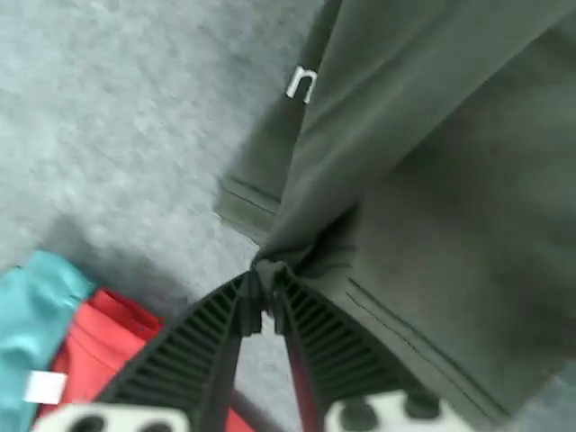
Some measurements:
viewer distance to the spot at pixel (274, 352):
22.8 centimeters
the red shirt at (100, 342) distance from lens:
19.4 centimeters
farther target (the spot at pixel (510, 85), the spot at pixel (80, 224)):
The spot at pixel (80, 224)
